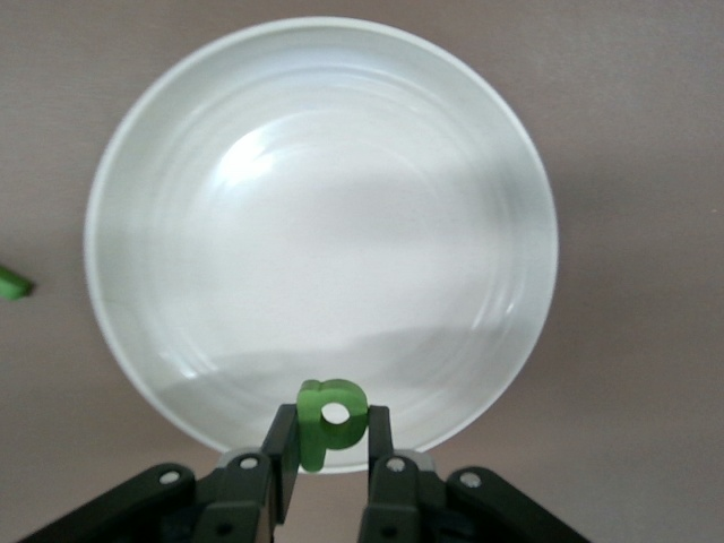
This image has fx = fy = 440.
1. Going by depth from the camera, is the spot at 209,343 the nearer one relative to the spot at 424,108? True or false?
False.
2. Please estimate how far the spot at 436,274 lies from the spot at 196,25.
About 151 mm.
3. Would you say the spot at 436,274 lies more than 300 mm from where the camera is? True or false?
False.
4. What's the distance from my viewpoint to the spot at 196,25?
I'd estimate 181 mm.
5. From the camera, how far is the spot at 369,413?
I'd estimate 152 mm.
